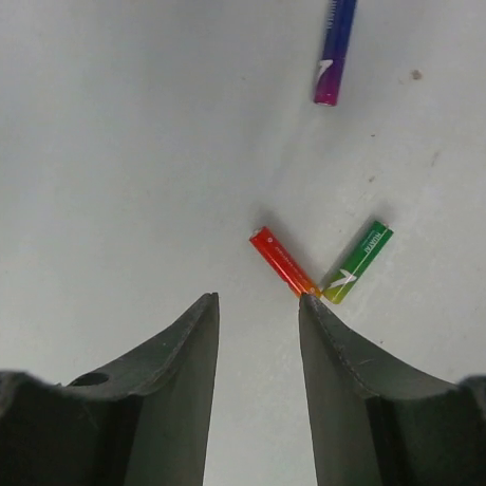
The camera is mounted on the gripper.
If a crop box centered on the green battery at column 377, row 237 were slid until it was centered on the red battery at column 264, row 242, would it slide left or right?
left
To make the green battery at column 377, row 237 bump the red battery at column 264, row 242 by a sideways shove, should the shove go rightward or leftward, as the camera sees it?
leftward
